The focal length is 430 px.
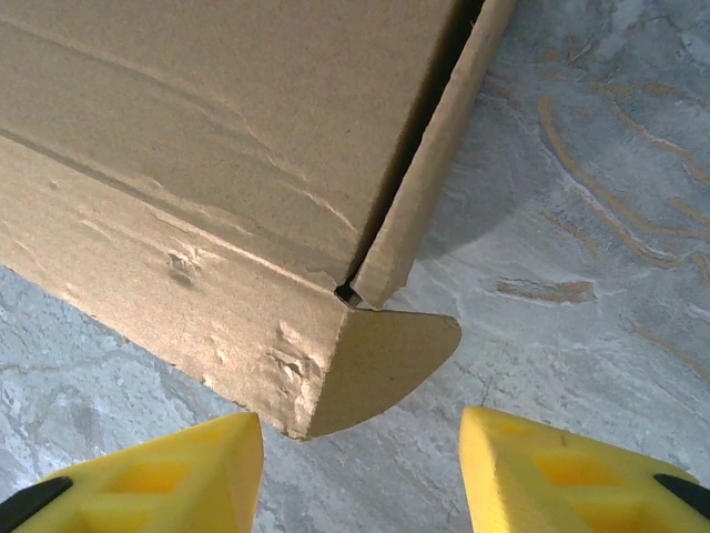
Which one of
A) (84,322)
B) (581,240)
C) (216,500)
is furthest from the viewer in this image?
(84,322)

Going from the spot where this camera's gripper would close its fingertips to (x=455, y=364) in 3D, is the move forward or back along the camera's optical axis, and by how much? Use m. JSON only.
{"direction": "forward", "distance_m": 0.030}

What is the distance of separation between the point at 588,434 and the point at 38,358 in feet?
0.652

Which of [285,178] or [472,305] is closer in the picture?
[285,178]

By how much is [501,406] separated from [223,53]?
11.4 cm

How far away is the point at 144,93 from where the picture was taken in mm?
100

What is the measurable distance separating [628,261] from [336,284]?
77 millimetres

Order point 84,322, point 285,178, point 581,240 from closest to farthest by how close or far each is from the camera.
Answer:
point 285,178 → point 581,240 → point 84,322

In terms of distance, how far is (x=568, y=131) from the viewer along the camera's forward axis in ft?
0.363

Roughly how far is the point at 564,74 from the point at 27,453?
23.8cm

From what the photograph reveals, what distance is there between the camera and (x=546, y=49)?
0.111 metres

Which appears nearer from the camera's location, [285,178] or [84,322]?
[285,178]

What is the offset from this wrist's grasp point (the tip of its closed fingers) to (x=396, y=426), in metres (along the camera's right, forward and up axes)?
(0.011, 0.037, -0.013)

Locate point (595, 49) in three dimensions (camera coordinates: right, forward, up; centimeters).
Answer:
(6.0, 10.7, 5.4)

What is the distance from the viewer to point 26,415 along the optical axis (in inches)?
6.97

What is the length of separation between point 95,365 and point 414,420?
0.400 feet

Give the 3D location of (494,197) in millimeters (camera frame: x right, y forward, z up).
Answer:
(37, 117, 19)

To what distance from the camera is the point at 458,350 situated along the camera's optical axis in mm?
123

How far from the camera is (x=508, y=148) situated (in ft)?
0.378

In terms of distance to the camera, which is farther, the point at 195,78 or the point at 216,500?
the point at 195,78

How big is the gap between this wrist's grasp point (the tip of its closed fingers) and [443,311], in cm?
4.5

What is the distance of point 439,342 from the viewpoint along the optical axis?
0.117 m

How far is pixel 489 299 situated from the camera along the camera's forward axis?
0.120m

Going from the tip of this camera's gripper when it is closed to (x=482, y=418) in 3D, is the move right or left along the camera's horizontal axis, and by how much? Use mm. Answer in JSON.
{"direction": "right", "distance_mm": 23}

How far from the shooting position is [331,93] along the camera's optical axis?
0.282ft

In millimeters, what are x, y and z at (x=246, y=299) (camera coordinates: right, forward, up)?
(-23, 91, -7)
